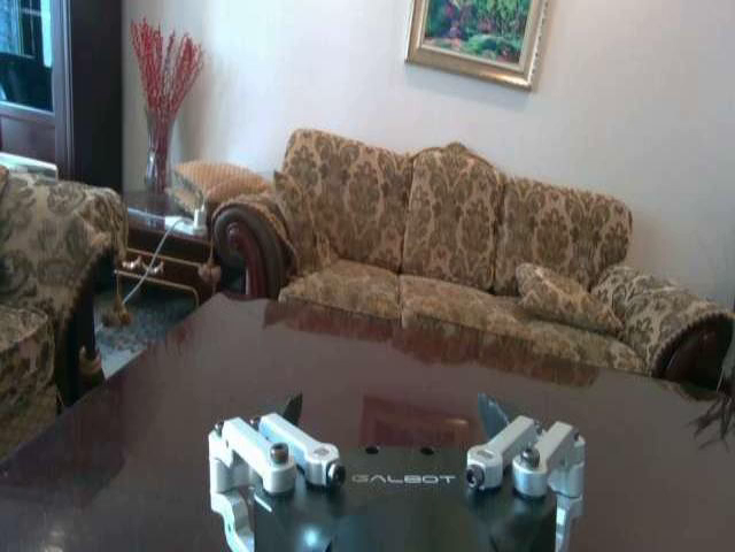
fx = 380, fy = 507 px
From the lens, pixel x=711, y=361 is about 1.614 m away.
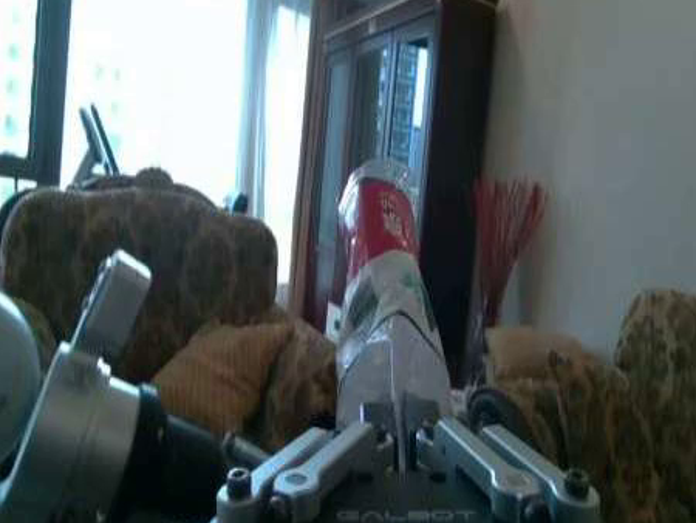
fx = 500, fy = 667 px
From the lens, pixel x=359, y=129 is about 3.646 m away.
